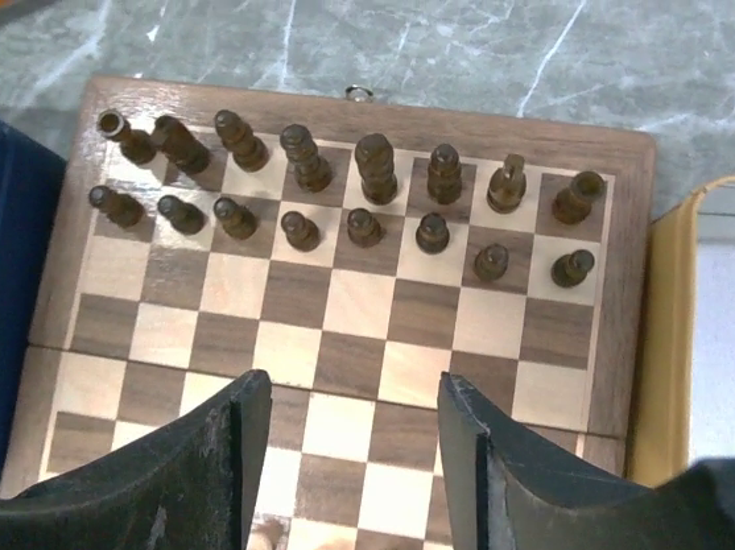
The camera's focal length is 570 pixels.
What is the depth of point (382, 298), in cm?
27.1
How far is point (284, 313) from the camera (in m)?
0.274
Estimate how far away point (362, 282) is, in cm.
27.2
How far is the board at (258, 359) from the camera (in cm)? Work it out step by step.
Actual span ≈ 28.8 cm
Edges: (30, 334), (628, 400)
Span in pixels = sqrt((628 - 30)^2 + (400 - 334)^2) = 602 px
Depth = focal length * actual span / span in pixels = 570 * 28.8 / 602 = 27.3 cm
